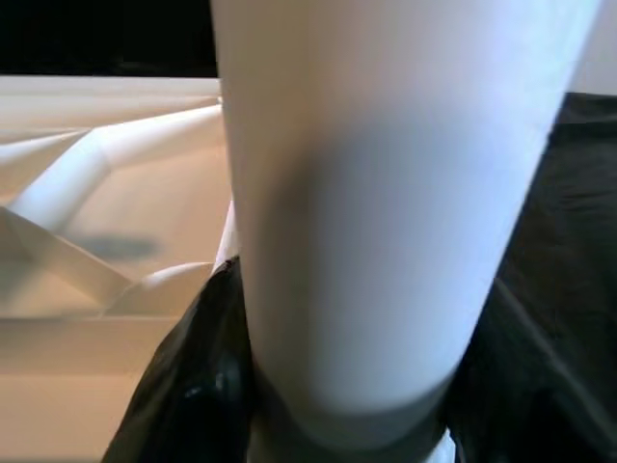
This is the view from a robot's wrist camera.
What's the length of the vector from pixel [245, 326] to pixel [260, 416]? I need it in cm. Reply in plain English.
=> The estimated distance from pixel [260, 416] to pixel [245, 326] is 1.7 cm.
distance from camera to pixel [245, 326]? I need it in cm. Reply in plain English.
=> Relative to the camera, pixel [245, 326] sits at a depth of 6.3 cm.
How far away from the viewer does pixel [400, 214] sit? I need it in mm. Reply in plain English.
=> Pixel [400, 214] is at a depth of 48 mm.
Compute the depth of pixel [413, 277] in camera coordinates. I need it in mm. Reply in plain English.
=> The depth of pixel [413, 277] is 50 mm.
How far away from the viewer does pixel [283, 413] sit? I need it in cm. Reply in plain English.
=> In camera coordinates, pixel [283, 413] has a depth of 6.2 cm.
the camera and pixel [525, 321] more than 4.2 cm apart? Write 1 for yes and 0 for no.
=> 1
